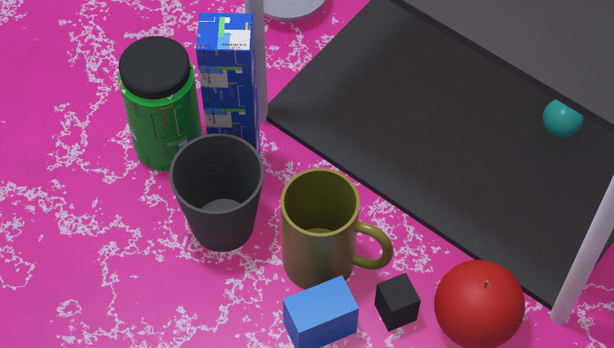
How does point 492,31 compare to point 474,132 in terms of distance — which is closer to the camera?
point 492,31

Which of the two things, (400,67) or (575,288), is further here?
(400,67)

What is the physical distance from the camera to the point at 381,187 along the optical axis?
1086 millimetres

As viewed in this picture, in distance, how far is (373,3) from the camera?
3.967 feet

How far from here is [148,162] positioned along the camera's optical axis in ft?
3.578

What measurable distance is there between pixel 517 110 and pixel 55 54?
49.5 centimetres

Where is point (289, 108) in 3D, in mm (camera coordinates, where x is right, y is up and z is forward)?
(-18, 68, 1135)

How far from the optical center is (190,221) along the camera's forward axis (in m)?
1.014

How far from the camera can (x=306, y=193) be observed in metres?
1.007

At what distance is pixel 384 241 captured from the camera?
96.7cm

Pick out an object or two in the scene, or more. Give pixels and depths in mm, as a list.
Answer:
- box (229, 75): 945 mm
- mug (324, 213): 1042 mm

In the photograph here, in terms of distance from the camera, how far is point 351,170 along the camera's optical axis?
3.595 feet

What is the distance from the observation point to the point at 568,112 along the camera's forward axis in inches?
42.79

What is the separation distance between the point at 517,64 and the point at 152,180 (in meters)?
0.434

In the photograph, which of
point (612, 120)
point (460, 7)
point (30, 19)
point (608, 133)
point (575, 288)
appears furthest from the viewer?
point (30, 19)

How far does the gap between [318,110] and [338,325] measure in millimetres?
253

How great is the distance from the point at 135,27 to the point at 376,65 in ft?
0.883

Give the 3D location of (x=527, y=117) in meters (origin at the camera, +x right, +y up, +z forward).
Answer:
(0.227, 0.059, 1.131)
